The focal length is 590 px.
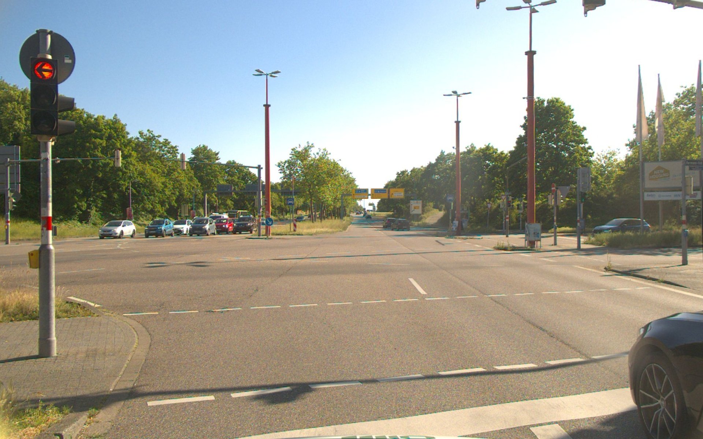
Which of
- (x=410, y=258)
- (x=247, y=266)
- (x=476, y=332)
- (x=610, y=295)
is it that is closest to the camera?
(x=476, y=332)

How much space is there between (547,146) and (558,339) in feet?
200

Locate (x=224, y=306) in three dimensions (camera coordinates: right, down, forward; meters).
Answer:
(-2.37, 1.55, 10.57)

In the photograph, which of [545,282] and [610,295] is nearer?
[610,295]

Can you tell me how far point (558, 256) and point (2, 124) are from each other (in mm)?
76075

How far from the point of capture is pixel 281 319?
9.25 meters

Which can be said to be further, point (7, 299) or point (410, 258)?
point (410, 258)

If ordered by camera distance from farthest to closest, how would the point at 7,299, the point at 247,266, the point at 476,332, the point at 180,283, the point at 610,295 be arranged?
the point at 247,266, the point at 180,283, the point at 610,295, the point at 7,299, the point at 476,332

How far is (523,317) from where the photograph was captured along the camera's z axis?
951 cm

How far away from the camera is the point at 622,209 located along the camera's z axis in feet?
220

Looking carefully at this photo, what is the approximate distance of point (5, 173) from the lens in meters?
41.1

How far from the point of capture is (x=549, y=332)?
27.1 feet

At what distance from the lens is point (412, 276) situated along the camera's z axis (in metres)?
15.8

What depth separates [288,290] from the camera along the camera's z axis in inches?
497

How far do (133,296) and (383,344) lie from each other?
251 inches

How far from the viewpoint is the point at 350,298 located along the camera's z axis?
1163 cm

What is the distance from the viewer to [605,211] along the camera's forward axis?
6736 cm

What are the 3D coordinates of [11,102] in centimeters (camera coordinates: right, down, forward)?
(-4491, -1402, 7687)

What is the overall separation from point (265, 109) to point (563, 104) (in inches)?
1414

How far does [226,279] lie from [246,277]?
2.16 ft

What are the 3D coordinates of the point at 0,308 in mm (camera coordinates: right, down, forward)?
(-5539, 1377, 9174)

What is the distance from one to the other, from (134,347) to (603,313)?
7474 millimetres

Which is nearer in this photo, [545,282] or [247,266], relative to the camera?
[545,282]
